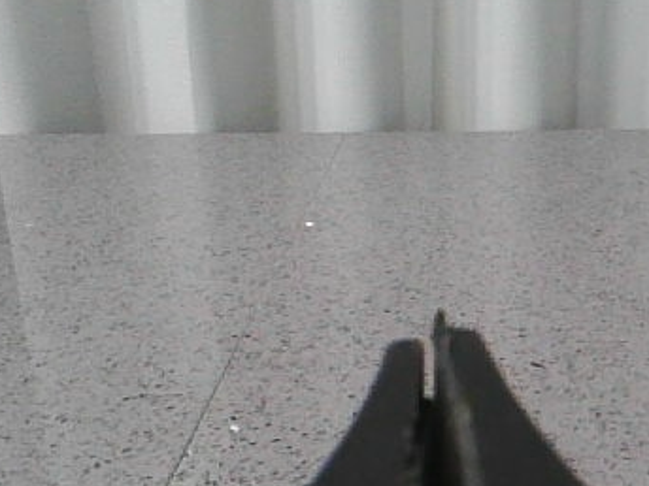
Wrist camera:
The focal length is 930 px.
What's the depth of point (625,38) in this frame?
68.8 cm
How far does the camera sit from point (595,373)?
35.7 cm
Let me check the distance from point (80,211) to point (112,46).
22.4 cm
